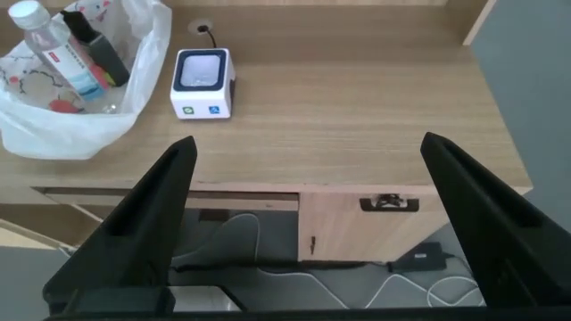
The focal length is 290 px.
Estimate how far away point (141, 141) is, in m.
0.51
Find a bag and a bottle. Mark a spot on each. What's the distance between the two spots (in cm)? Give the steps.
Bag: pixel (46, 134), depth ≈ 43.5 cm
Bottle: pixel (50, 40), depth ≈ 40.3 cm
Difference in the image plane ≈ 13.1 cm
Depth difference = 43.5 − 40.3 = 3.2 cm
Distance = √(difference in the image plane² + depth difference²) = √(13.1² + 3.2²) = 13.5 cm
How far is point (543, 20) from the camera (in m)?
1.86
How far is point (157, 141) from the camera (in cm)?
50.4
